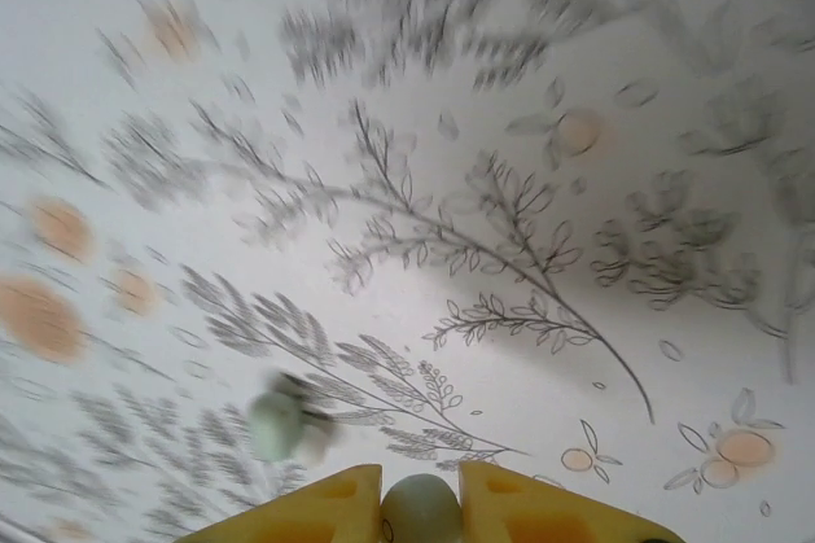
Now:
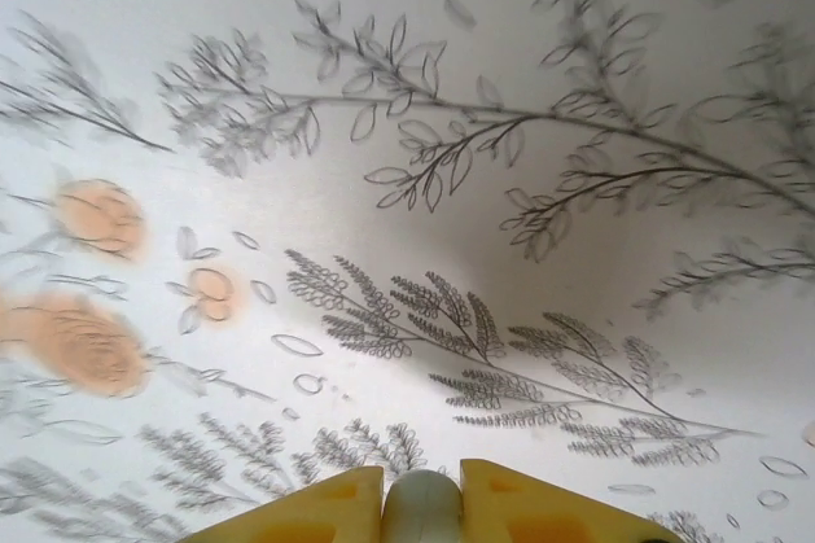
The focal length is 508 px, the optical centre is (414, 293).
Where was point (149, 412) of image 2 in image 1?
[78, 378]
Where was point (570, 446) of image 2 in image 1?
[389, 447]
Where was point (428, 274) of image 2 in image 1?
[279, 295]
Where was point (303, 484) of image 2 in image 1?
[191, 454]
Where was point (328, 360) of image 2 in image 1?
[210, 352]
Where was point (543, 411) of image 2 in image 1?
[366, 414]
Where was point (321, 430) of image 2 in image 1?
[205, 410]
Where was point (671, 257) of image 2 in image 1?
[445, 303]
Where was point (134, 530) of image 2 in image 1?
[59, 481]
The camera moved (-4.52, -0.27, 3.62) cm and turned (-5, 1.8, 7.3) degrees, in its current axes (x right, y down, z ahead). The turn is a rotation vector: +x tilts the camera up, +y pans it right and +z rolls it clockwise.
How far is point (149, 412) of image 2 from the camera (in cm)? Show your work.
In image 1: (78, 378)
Lens distortion: small
Corrected for the turn = (78, 378) rotated by (5, -1.8, -7.3) degrees = (71, 377)
Parallax in x = 71 - 149 = -78 px
Pixels from centre = 71 - 414 = -343 px
Depth = (focal length * move right - pixels from centre * move ahead) / parallax = (508 * (-4.52) - (-343) * 3.62) / (-78) = (-2296.16 - (-1241.66)) / (-78) = -1054.5 / (-78) = 13.5 cm
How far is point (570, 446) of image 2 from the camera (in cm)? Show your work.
In image 1: (389, 447)
Lens distortion: small
Corrected for the turn = (389, 447) rotated by (5, -1.8, -7.3) degrees = (390, 403)
Parallax in x = 390 - 570 = -180 px
Pixels from centre = 390 - 414 = -24 px
Depth = (focal length * move right - pixels from centre * move ahead) / parallax = (508 * (-4.52) - (-24) * 3.62) / (-180) = (-2296.16 - (-86.88)) / (-180) = -2209.28 / (-180) = 12.3 cm
